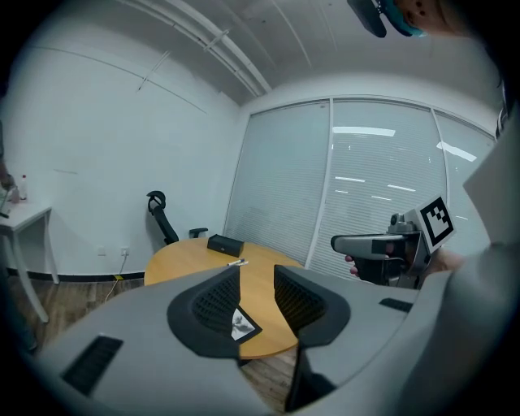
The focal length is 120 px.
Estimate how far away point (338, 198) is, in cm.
97.4
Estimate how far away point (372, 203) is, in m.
0.809
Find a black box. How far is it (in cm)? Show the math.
Position in the image: (226, 244)
Endpoints: (208, 240), (242, 250)
Span in pixels = sqrt((242 - 208)^2 + (250 - 240)^2) = 35 px
True span ≈ 26.9 cm
Distance from the camera = focal length * true span / span in pixels = 120 * 26.9 / 35 = 92.2 cm
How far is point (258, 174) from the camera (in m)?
1.481
